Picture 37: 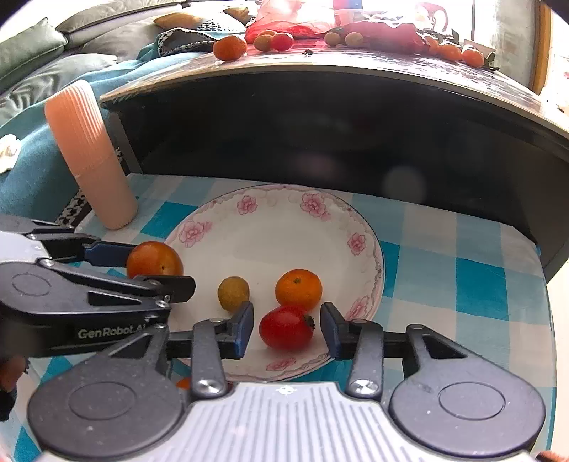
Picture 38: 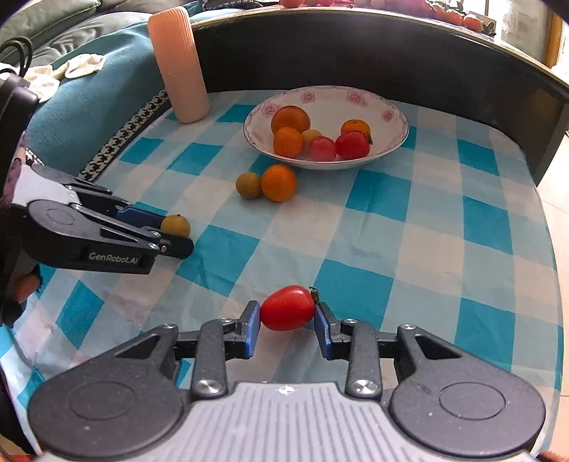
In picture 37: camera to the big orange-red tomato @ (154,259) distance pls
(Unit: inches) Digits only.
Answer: 6.4
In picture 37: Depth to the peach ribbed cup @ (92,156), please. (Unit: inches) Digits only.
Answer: 8.5
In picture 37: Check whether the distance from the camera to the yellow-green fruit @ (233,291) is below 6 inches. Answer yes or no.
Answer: no
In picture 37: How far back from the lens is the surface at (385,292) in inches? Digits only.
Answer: 8.0
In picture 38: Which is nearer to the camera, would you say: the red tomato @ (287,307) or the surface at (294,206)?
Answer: red tomato @ (287,307)
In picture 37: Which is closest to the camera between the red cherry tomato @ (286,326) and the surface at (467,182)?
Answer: red cherry tomato @ (286,326)
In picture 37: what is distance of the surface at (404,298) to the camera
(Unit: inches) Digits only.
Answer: 7.7
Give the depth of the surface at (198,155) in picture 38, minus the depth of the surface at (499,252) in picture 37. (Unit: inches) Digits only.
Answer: 4.2
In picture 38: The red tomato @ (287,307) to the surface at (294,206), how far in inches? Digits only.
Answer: 5.0
